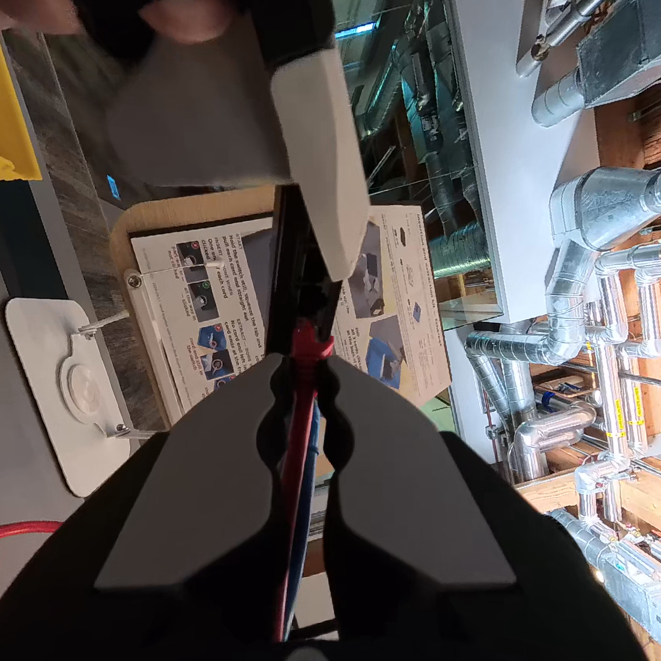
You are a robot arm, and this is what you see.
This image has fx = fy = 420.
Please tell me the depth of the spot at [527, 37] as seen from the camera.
2.85 m

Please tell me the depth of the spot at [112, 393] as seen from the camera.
0.57 m

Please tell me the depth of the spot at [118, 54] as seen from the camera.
0.10 m

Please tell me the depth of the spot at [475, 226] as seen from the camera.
4.00 m

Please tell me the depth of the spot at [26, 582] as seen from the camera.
0.06 m

